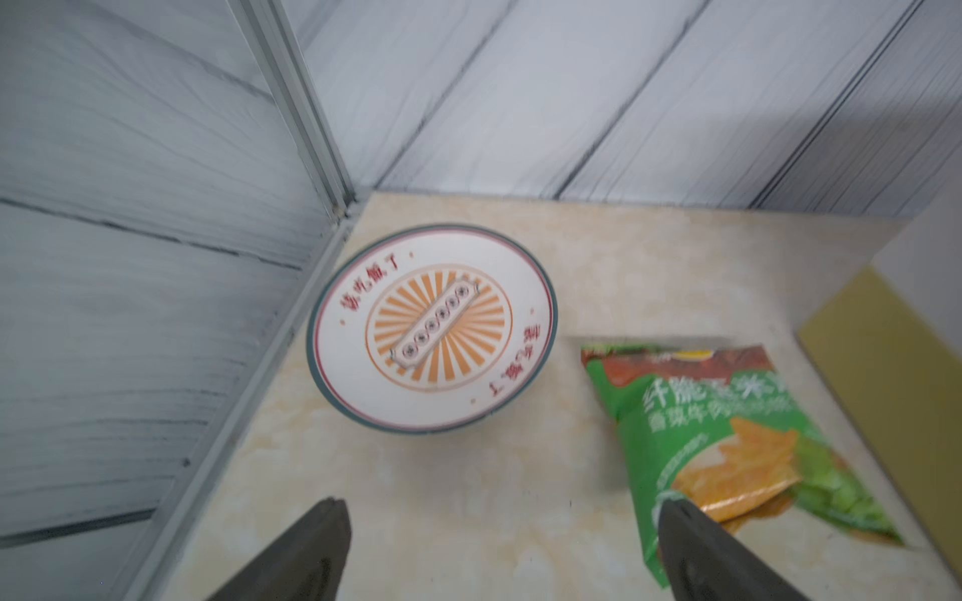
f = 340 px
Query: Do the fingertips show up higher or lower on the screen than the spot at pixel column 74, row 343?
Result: lower
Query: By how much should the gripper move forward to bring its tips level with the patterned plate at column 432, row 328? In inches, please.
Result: about 7.1 inches
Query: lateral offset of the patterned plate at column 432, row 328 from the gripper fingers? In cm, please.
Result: 4.9 centimeters to the left
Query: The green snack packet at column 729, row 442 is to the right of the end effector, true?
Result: yes
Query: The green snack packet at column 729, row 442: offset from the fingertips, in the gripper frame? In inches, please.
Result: 4.9 inches to the right; 1.8 inches down; 2.6 inches forward
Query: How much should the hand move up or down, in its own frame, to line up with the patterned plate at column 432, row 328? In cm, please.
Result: 4.4 centimeters down
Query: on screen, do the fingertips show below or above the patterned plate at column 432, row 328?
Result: below
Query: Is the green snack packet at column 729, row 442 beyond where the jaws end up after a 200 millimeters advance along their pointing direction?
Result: no
